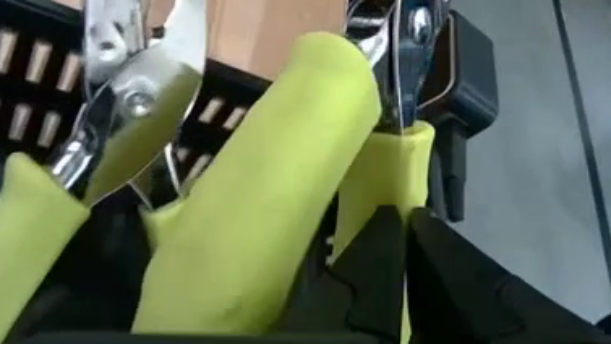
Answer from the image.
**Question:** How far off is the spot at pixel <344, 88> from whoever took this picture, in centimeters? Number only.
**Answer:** 8.9

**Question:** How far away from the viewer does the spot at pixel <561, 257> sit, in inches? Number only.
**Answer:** 65.0

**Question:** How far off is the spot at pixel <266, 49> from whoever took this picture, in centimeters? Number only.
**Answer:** 22.8

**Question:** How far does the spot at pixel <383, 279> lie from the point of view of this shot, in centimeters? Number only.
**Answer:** 7.3

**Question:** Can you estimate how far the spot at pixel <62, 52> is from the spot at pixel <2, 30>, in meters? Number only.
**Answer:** 0.013

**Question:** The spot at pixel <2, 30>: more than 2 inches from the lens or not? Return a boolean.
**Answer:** true

